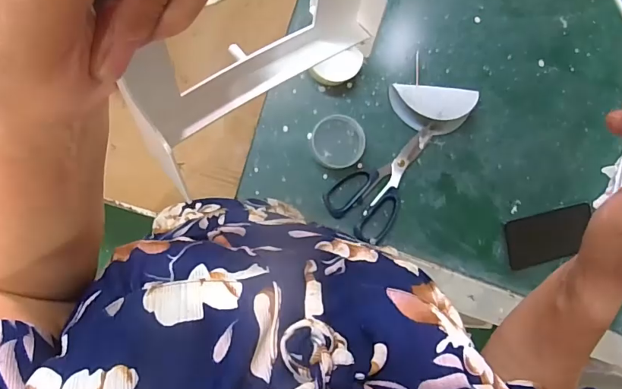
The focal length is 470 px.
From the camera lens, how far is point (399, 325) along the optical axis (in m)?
0.232

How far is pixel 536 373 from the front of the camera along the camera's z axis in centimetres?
29.9

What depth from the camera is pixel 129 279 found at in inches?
8.47

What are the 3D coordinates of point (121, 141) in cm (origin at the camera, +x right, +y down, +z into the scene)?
(-24.8, -7.7, 58.1)

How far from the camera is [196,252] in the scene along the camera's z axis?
0.249m

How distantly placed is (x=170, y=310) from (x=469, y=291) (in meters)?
0.506

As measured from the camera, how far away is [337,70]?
561mm

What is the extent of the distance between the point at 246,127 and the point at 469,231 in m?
0.324

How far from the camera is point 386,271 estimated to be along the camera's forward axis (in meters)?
0.273

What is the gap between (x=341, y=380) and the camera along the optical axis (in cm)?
17.8

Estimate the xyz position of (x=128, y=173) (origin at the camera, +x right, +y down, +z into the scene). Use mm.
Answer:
(-241, -33, 590)

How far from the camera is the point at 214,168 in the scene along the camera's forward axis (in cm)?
58.2

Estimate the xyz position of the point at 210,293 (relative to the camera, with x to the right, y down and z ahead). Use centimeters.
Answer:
(-4.8, 4.7, 21.6)

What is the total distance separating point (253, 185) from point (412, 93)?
0.759 ft

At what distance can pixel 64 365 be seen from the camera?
0.588 feet
